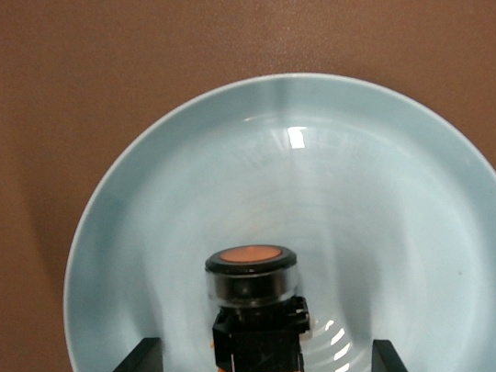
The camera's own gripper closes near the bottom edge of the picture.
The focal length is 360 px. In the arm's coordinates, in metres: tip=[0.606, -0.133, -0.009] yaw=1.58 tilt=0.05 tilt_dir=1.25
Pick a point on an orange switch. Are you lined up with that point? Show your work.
Orange switch: pixel (254, 343)
Going straight down, the gripper lands at: (267, 359)
Error right in the image ≈ -0.003 m
Error up in the image ≈ 0.023 m
Image right, in the arm's axes = (cos(yaw), sin(yaw)) = (cos(1.58), sin(1.58)) = (-0.009, 1.000)
Image up, in the arm's axes = (-sin(yaw), cos(yaw)) = (-1.000, -0.009)
Move = error right × image right + error up × image up = -0.003 × (-0.009, 1.000) + 0.023 × (-1.000, -0.009) = (-0.023, -0.003) m
New position = tip + move = (0.606, -0.133) + (-0.023, -0.003) = (0.583, -0.136) m
Distance to move = √((-0.023)² + (-0.003)²) = 0.023 m
Lined up (within 0.02 m)? 0.023 ≥ 0.02, so no
